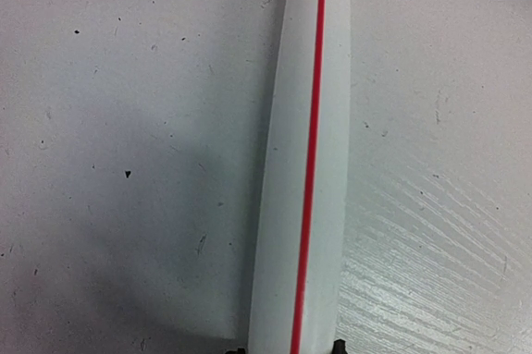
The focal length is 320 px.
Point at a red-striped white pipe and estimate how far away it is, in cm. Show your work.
Location: (305, 180)
Edges: (262, 204), (343, 212)
Apparent size = √((343 - 262)² + (212 - 204)²) = 81 px
Actual size ≈ 2.7 cm
Depth = focal length · actual size / apparent size = 320 · 2.7 / 81 = 10.7 cm
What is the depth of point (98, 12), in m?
0.116
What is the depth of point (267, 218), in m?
0.101
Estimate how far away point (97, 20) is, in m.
0.115
